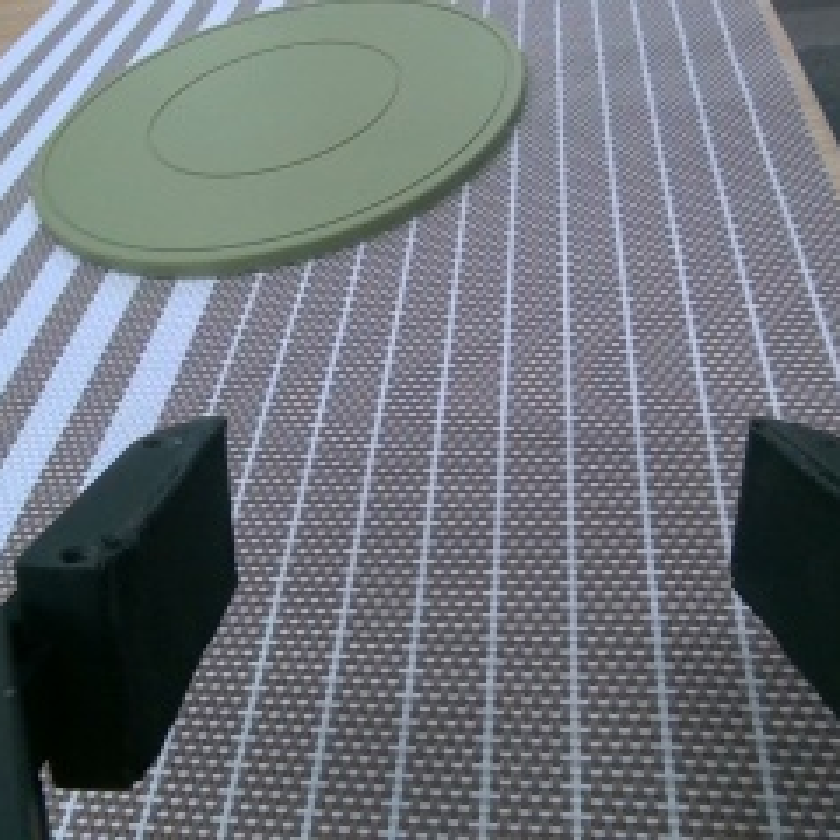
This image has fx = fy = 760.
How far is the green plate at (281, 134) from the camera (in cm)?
23.2
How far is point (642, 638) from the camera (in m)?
0.12
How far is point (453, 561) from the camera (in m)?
0.13
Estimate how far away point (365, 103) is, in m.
0.24
